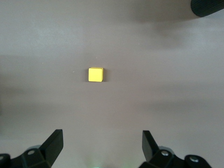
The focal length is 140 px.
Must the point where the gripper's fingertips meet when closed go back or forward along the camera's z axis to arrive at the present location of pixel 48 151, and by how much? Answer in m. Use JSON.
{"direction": "back", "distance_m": 0.047}

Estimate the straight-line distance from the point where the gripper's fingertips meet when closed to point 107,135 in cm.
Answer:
48.8

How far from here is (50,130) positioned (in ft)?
2.037

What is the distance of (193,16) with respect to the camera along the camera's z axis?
1.654 ft

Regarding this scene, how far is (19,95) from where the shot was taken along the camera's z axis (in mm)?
588

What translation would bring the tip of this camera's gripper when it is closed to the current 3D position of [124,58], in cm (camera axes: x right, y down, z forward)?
(5.6, -16.5, 38.0)

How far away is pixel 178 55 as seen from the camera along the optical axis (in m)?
0.536

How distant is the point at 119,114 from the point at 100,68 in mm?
220

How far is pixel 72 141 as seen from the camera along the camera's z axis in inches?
24.78

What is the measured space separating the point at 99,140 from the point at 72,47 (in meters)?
0.428

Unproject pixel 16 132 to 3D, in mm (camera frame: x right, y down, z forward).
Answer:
(-449, 224, 627)

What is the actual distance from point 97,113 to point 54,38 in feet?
1.181

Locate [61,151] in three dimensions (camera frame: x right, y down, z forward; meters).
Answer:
(-0.245, 0.320, 0.643)

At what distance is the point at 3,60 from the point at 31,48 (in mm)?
131

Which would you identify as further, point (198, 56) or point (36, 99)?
point (36, 99)

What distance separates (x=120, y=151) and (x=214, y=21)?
66.4 centimetres

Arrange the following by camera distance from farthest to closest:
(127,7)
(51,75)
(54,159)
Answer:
1. (51,75)
2. (127,7)
3. (54,159)

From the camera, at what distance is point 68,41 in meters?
0.535

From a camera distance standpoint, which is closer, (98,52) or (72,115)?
(98,52)

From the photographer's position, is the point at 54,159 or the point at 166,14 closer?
the point at 54,159

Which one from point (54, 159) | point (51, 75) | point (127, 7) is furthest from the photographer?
point (51, 75)

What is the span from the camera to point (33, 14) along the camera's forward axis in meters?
0.517

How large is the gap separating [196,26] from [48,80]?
2.070 ft

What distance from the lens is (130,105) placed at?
585 mm

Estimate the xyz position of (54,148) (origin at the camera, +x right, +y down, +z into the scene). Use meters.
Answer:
(-0.056, 0.061, 0.129)

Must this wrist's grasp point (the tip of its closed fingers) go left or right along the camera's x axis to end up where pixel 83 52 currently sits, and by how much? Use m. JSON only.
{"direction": "left", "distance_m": 0.109}

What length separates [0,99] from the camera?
0.594 m
